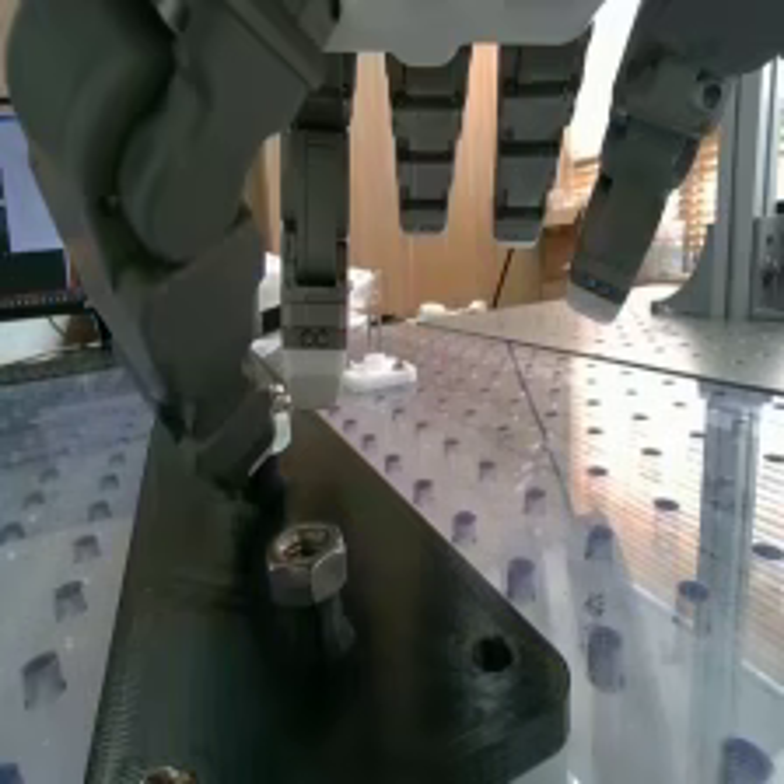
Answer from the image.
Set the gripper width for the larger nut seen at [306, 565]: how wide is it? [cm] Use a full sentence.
The width across the larger nut seen at [306, 565] works out to 1.2 cm.
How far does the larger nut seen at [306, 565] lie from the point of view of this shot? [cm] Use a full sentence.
The larger nut seen at [306, 565] appears at a camera distance of 7.7 cm.
